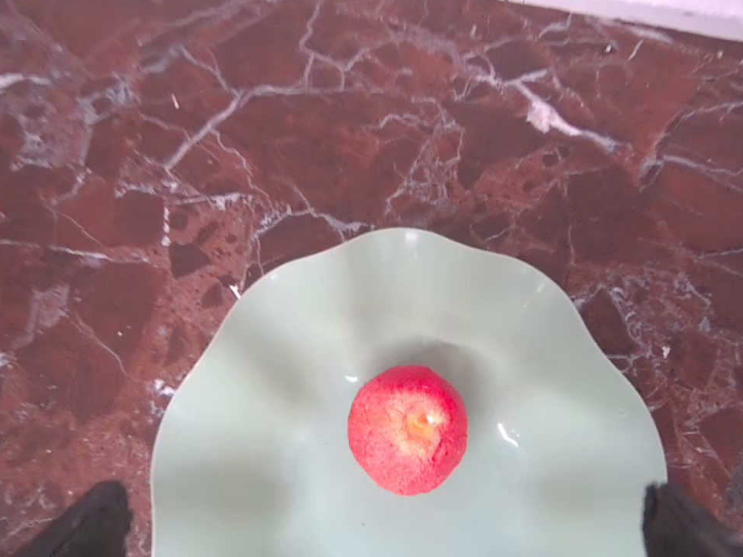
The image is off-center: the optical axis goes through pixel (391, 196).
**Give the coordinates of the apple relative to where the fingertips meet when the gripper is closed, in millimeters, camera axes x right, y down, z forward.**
16, 45, 153

